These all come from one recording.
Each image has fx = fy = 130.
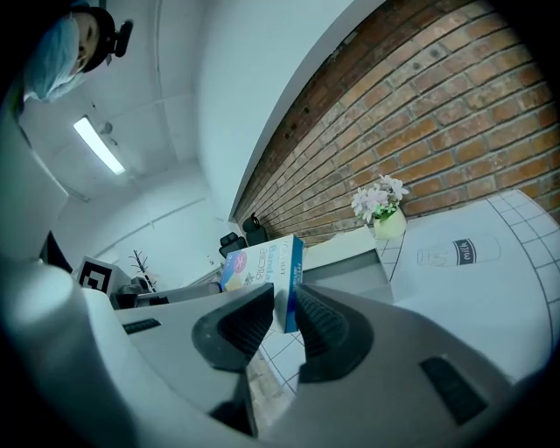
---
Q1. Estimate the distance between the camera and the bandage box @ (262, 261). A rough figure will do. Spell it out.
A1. Thirteen centimetres

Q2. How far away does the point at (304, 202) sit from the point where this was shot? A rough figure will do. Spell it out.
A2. Eighty-three centimetres

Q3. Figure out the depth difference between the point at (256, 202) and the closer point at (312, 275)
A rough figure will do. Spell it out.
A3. One hundred three centimetres

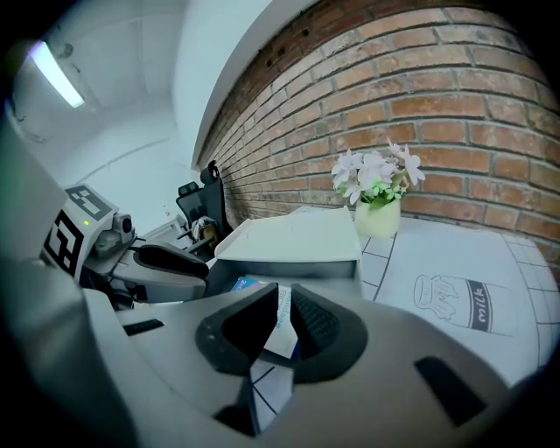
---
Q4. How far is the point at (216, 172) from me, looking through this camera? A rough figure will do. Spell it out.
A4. One hundred four centimetres

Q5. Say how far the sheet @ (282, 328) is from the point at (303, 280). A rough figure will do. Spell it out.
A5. Nine centimetres

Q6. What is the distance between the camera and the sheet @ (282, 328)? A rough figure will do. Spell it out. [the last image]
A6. Thirteen centimetres

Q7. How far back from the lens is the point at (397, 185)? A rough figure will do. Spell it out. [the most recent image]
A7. Nineteen centimetres

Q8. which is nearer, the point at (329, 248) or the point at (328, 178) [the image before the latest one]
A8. The point at (329, 248)

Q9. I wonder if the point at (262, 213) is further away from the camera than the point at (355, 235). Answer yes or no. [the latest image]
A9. Yes

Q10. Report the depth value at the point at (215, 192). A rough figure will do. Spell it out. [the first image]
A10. Two hundred thirty-seven centimetres

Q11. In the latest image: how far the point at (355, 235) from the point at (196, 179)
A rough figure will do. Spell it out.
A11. Two hundred seventy-one centimetres

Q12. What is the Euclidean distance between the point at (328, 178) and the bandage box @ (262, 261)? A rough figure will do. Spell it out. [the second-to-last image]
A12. Fifty-nine centimetres

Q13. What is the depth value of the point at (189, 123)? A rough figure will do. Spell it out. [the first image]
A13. One hundred seventy-four centimetres

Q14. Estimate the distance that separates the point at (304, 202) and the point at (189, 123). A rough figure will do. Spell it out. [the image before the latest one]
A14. Two hundred fifty-seven centimetres

